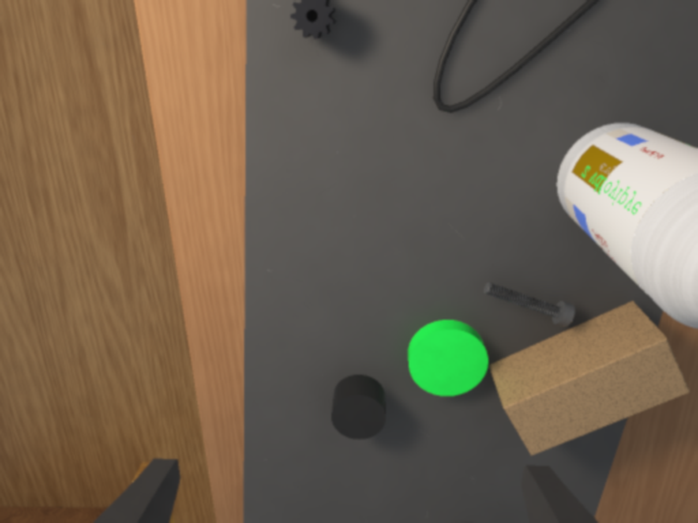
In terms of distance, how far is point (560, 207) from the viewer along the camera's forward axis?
0.34 metres

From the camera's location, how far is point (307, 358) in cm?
39.2

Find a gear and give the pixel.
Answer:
[312,26]

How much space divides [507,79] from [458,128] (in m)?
0.04

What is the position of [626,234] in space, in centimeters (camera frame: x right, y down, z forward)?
(11.9, -1.1, 24.4)

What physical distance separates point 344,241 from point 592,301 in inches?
6.46

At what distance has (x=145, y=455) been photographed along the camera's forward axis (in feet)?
4.88

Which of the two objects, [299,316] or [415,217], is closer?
[415,217]

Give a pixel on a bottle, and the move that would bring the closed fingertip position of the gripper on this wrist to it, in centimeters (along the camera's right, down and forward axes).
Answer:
(640, 209), offset (12.1, -7.5, 9.4)

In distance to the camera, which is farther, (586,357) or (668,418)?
(668,418)

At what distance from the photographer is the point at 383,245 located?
1.171 ft

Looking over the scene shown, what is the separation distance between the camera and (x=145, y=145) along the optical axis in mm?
1166

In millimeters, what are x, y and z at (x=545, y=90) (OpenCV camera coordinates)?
(110, -95, 317)

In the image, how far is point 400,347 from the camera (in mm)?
385

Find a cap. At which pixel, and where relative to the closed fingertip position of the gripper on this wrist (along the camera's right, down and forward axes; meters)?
(447, 357), offset (0.064, 0.010, 0.229)

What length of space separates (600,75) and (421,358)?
19.8cm

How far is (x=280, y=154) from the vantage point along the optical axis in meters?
0.34

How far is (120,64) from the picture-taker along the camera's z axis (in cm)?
110.6

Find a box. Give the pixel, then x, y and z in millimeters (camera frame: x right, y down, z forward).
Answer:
(588, 377), at (140, 68, 333)

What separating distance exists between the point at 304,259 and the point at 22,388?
53.35 inches

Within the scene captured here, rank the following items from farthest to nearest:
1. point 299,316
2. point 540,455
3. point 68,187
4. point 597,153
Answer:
point 68,187 → point 540,455 → point 299,316 → point 597,153
